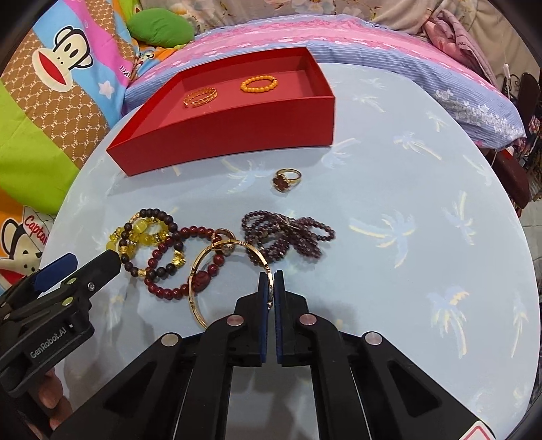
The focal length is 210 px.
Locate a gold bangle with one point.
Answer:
(230,271)

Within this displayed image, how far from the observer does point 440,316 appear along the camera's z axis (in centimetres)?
9.5

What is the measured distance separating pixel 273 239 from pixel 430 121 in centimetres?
25.7

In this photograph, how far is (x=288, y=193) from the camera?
15.9 centimetres

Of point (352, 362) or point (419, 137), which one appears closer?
point (352, 362)

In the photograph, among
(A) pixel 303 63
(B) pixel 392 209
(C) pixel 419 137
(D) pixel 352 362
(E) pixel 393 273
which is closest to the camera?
(D) pixel 352 362

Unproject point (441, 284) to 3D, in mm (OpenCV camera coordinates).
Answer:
(115, 39, 104)

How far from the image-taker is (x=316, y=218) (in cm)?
14.5

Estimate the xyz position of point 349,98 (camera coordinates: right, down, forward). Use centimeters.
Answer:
(10.0, -16.8, 22.2)

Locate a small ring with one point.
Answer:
(286, 179)

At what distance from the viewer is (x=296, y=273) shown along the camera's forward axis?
128 mm

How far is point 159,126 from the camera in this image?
0.261m

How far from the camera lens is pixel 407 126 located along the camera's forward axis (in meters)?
0.184

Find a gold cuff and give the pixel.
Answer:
(200,96)

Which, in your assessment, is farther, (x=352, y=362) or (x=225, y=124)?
(x=225, y=124)

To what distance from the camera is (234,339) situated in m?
0.070

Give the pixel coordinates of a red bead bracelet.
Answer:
[201,281]

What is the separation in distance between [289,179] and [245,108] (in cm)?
6.7

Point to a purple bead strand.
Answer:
(285, 234)

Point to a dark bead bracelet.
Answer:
(149, 244)

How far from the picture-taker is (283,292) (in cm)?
9.8

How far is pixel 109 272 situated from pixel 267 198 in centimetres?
12.9

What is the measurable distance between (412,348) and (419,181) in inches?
5.26
